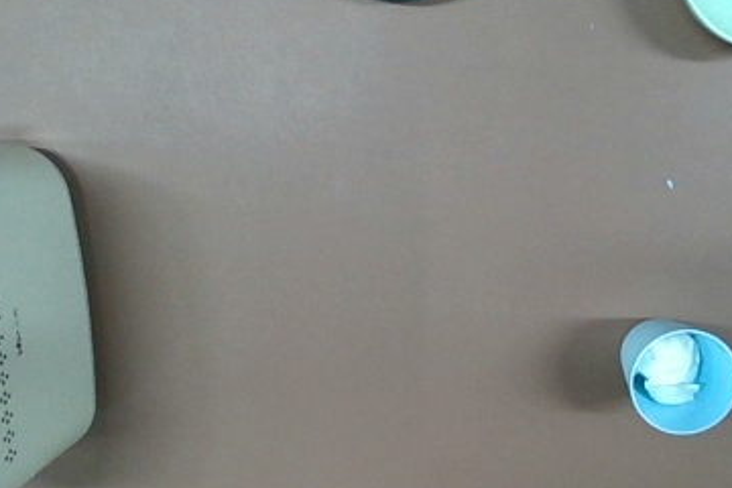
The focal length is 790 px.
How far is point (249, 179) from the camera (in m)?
0.624
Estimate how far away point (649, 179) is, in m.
0.612
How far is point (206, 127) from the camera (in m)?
0.618
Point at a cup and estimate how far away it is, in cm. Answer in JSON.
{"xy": [708, 409], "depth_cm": 57.2}
